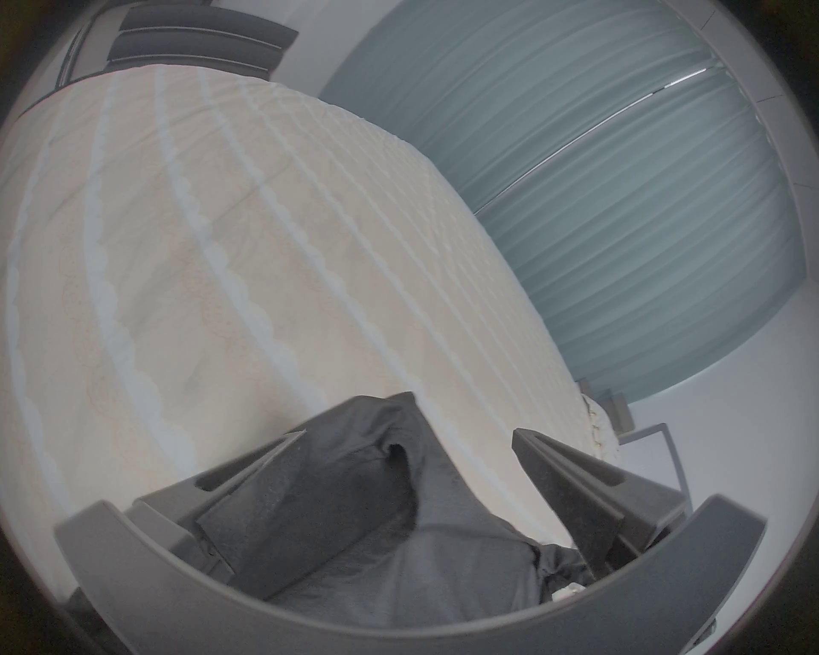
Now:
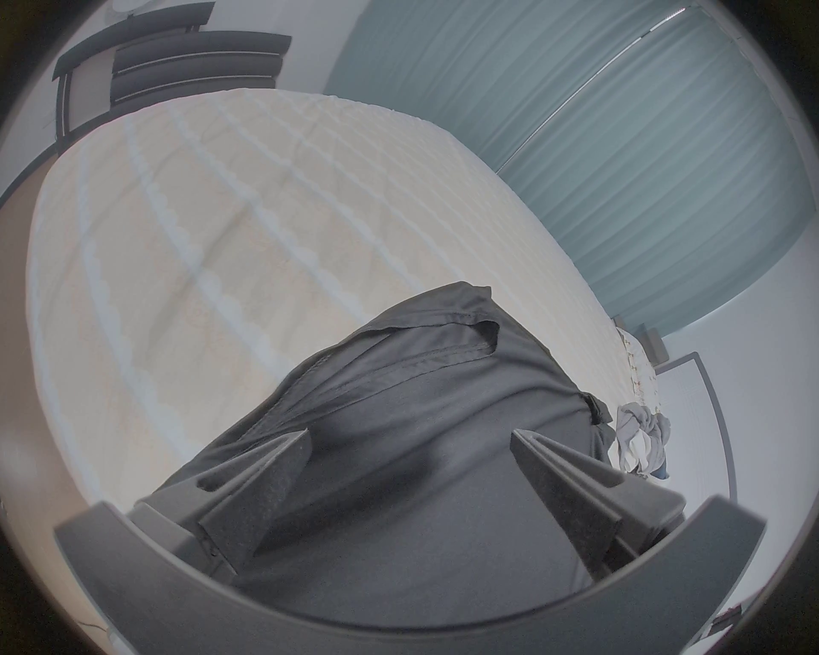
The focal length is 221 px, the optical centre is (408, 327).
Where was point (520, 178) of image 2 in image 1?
[499, 222]
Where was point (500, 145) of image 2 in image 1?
[484, 185]
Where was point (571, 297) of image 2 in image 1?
[540, 377]
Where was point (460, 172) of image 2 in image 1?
[420, 201]
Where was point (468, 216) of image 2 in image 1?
[401, 264]
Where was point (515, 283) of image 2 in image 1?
[457, 390]
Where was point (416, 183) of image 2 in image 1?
[317, 203]
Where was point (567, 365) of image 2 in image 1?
[519, 510]
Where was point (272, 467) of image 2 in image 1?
on the gripper
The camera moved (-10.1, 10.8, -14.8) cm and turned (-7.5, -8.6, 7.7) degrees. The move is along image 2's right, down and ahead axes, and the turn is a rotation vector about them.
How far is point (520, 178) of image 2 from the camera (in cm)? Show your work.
Match in image 1: (499, 222)
Lens distortion: too large to triangulate
Estimated depth ≈ 113.1 cm
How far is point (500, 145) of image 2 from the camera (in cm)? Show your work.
Match in image 1: (484, 185)
Lens distortion: too large to triangulate
Estimated depth ≈ 106.0 cm
